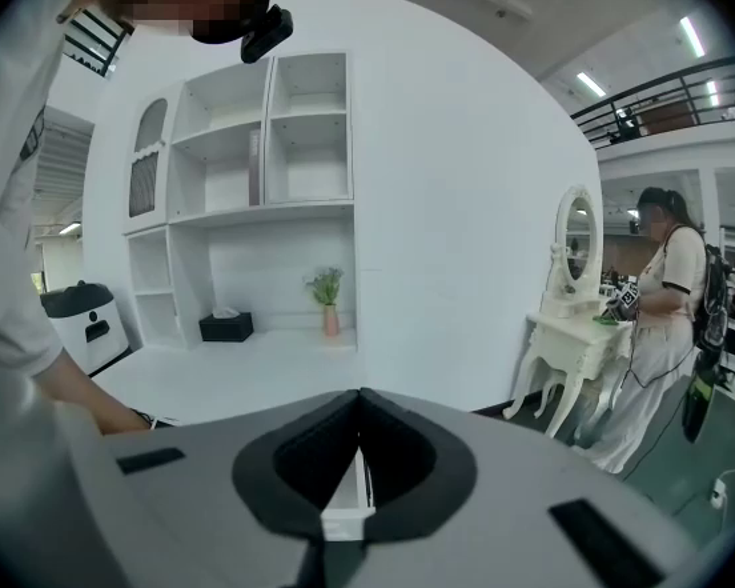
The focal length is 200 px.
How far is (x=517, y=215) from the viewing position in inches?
35.06

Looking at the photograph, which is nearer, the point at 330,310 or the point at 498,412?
the point at 330,310

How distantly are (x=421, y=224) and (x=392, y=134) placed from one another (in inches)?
16.97

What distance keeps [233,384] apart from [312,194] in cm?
76.6

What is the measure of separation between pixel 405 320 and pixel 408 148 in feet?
2.593

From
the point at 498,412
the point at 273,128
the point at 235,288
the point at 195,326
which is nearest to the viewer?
the point at 273,128

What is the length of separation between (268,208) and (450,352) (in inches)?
41.73

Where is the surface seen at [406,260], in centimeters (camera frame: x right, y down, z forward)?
(17.6, -14.9, 88.4)

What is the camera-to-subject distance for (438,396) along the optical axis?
1.085 metres

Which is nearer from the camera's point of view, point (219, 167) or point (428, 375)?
point (219, 167)

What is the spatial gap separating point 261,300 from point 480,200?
3.723 feet

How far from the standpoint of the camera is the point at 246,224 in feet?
2.524

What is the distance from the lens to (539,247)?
0.947 m

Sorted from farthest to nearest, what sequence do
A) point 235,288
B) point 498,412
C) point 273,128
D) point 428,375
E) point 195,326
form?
point 498,412 > point 428,375 > point 235,288 > point 195,326 > point 273,128

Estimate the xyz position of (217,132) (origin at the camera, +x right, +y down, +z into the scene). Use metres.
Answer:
(-0.524, -0.571, 0.488)

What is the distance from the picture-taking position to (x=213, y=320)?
72.9cm

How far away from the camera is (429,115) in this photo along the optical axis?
739 millimetres

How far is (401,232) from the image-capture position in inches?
33.63

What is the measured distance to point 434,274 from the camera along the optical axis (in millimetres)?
912

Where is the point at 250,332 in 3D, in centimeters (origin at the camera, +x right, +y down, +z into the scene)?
(-52.6, 17.6, 82.2)

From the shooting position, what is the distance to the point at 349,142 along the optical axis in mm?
542

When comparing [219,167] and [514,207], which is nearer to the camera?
[219,167]

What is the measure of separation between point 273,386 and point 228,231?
0.696 m
